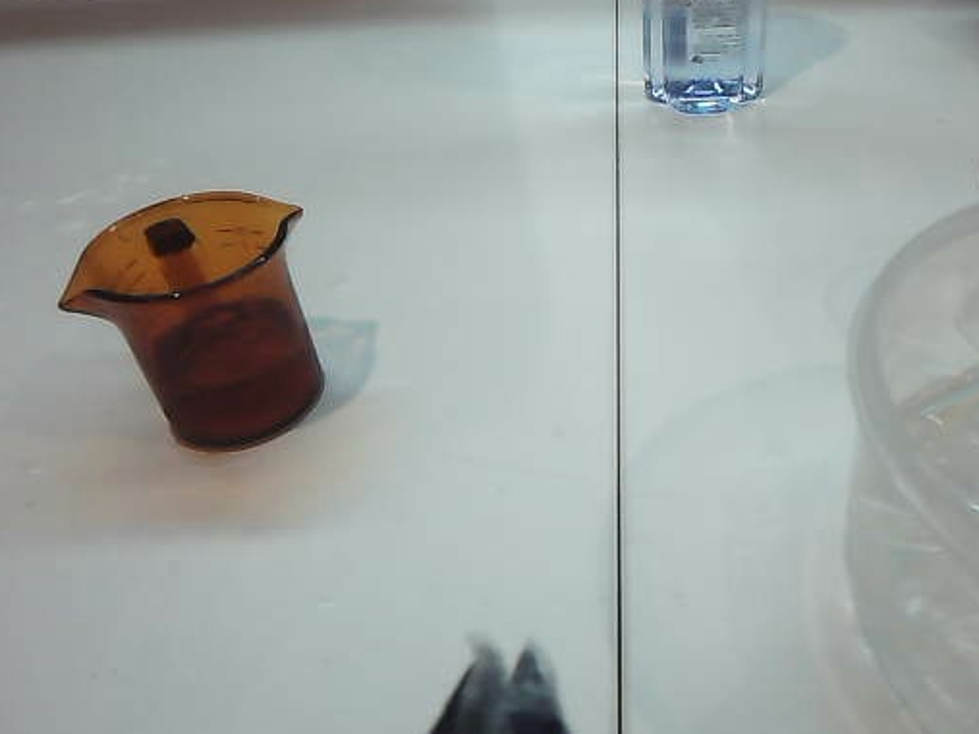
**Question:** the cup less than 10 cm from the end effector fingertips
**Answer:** No.

